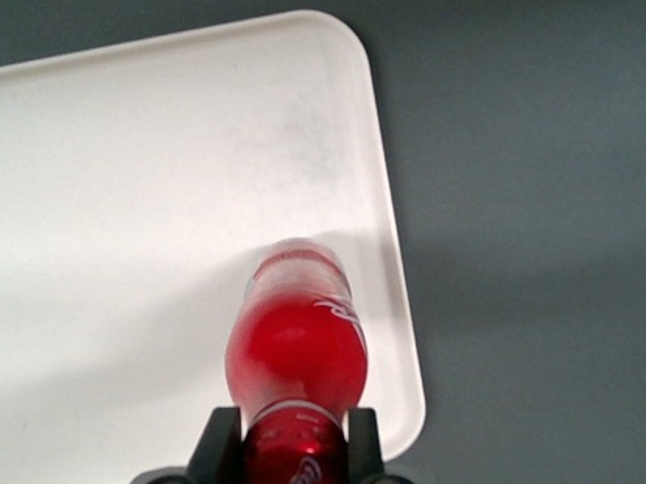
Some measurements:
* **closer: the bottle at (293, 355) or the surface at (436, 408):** the bottle at (293, 355)
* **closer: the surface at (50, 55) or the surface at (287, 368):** the surface at (287, 368)
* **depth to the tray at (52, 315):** 354 millimetres
